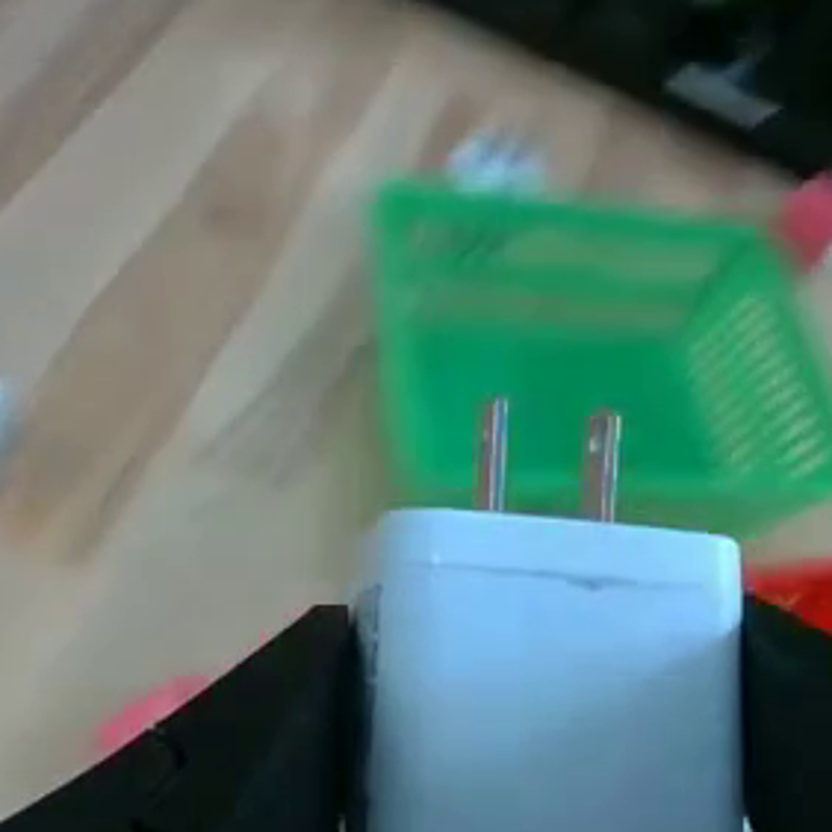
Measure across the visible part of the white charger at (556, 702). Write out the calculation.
Real size ≈ 3.7 cm
Edge pixels: (367, 705), (739, 700)
Size in pixels = √((739 − 367)² + (705 − 700)²) = 372 px
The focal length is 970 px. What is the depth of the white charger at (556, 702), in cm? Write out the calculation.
Distance = focal length × real size / size in pixels = 970 × 3.7 / 372 = 9.6 cm
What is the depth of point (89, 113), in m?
0.356
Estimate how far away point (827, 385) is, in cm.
31.6
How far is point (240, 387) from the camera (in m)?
0.312
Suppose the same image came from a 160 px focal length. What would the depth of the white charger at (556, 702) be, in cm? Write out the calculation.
Distance = focal length × real size / size in pixels = 160 × 3.7 / 372 = 1.6 cm
